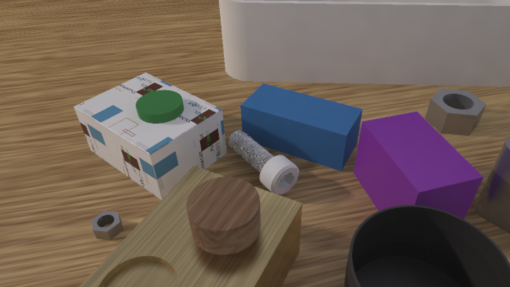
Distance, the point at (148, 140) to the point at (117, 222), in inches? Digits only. 2
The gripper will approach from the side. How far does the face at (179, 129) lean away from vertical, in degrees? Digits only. 89
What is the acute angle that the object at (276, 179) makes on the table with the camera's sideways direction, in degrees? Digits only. 54
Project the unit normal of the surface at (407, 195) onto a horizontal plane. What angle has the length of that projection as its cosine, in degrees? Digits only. 0
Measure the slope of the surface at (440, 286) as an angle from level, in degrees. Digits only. 0
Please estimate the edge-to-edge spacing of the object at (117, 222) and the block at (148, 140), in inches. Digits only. 1
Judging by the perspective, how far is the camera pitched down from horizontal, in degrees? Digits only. 39
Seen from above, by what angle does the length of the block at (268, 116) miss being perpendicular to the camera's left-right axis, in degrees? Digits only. 59
